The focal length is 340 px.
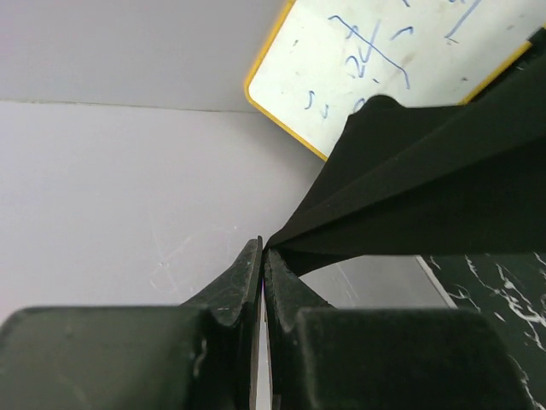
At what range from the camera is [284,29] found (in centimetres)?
37.4

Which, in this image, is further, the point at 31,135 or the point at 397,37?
the point at 397,37

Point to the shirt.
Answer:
[426, 179]

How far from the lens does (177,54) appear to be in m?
0.35

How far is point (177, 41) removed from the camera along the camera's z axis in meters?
0.34

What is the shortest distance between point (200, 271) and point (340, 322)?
28.1 centimetres

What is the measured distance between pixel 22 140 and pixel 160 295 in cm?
18.2

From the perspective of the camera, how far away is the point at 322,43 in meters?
0.37

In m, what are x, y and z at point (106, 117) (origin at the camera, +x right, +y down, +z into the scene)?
(-0.169, -0.094, 0.349)

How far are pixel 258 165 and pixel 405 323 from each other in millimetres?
402

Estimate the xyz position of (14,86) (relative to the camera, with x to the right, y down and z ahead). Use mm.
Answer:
(-226, -108, 296)

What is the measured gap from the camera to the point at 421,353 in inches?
1.22

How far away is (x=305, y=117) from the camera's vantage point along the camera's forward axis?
420 millimetres

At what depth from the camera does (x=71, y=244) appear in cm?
25.9

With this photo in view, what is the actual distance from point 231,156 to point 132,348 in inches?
15.36

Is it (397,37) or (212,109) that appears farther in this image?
(212,109)

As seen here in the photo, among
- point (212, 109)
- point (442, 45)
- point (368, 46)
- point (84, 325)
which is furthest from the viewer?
point (212, 109)

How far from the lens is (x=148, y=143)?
1.174 ft
